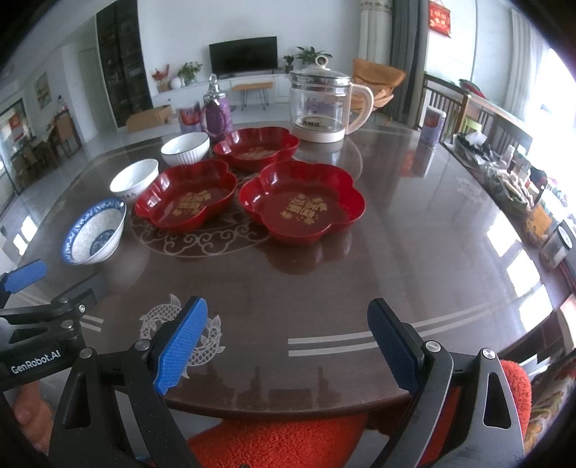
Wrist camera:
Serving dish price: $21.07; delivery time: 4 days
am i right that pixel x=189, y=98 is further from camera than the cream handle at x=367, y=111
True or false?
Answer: True
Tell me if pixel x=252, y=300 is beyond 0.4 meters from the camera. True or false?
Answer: False
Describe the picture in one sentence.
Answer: Two black grippers with blue fingertips face a dark glossy table holding red and white bowls and a clear pitcher, with a living room behind.
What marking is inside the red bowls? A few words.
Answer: Gold-coloured characters
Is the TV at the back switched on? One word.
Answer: No
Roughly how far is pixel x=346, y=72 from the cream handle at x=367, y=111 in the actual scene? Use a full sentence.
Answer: The actual distance between pixel x=346, y=72 and the cream handle at x=367, y=111 is close to 2.67 meters.
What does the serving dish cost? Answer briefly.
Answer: $21.07
